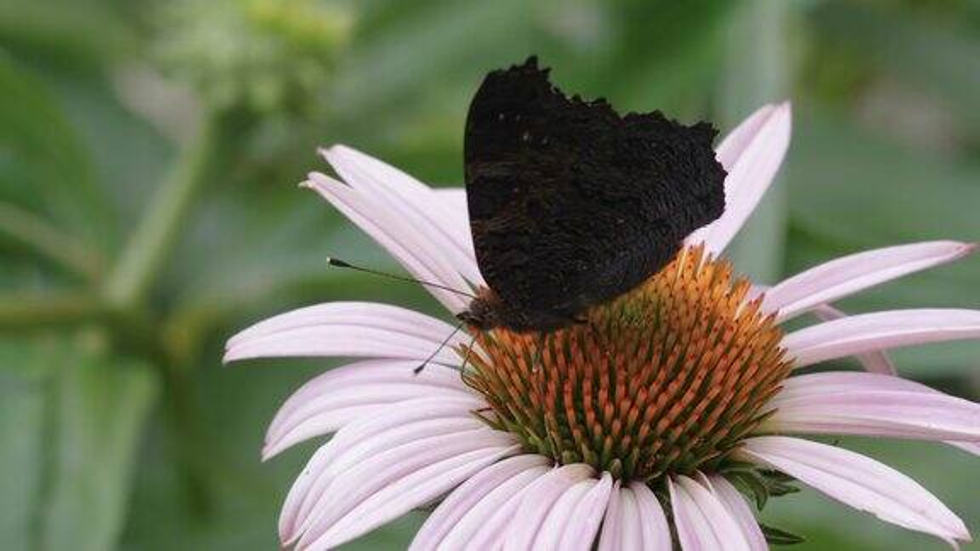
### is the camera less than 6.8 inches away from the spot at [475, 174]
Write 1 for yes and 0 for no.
0

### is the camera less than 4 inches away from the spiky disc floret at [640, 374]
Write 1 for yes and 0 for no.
0

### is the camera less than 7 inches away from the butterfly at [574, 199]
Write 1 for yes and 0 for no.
0

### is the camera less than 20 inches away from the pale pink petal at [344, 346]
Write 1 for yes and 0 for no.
1

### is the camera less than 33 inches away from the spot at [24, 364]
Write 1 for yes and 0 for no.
1

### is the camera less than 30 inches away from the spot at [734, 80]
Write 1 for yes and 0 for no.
1

